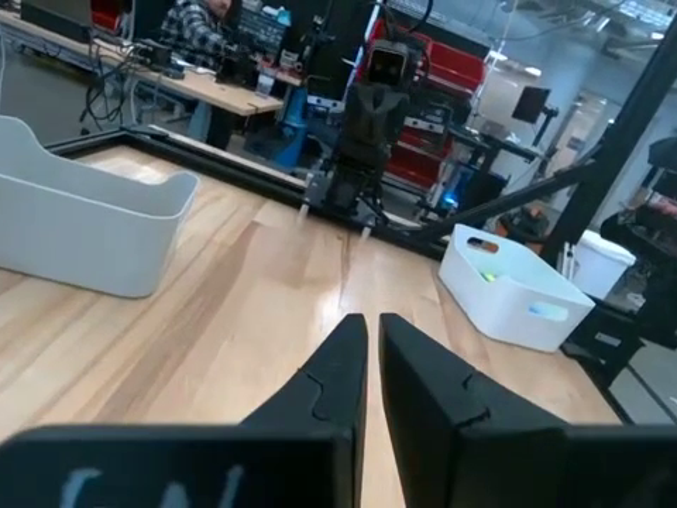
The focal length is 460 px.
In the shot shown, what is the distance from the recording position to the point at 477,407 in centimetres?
6.3

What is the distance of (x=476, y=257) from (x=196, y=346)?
0.502 m

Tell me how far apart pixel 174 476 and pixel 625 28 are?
15.605ft

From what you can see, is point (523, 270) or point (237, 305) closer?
point (237, 305)

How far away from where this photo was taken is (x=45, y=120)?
2708 millimetres

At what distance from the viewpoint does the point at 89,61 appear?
187.2 centimetres

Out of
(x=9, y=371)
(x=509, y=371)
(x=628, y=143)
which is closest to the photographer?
(x=9, y=371)

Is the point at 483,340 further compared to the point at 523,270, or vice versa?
the point at 523,270

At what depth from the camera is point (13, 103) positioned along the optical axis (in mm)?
2788

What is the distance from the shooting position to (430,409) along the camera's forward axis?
0.067 metres

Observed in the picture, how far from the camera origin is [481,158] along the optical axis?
12.921ft

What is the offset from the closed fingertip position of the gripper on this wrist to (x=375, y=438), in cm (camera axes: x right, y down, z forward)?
(1.9, 11.7, 23.0)

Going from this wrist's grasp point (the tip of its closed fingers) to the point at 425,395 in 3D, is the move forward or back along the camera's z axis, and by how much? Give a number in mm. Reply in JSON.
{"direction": "back", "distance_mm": 40}

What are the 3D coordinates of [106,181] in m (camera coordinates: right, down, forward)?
(-0.238, -0.074, 0.464)

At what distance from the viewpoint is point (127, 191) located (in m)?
0.469

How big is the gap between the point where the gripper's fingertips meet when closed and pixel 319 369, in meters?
0.036

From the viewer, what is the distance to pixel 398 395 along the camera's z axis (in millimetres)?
85

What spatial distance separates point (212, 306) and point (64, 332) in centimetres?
12.5

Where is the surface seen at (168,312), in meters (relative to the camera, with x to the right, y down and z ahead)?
(-0.145, 0.050, 0.386)

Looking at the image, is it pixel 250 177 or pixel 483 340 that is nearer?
pixel 483 340

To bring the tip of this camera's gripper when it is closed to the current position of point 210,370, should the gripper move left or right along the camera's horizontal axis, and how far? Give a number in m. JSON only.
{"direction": "left", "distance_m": 0.105}

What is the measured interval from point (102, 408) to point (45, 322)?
9.4 centimetres

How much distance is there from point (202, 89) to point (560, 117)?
3.204 meters

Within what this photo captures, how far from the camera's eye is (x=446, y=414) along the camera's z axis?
0.202 ft

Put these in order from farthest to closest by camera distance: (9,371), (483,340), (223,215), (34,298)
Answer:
1. (223,215)
2. (483,340)
3. (34,298)
4. (9,371)

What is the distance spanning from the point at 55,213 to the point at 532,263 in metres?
0.622

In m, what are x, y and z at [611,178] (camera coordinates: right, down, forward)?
(0.416, -0.115, 0.698)
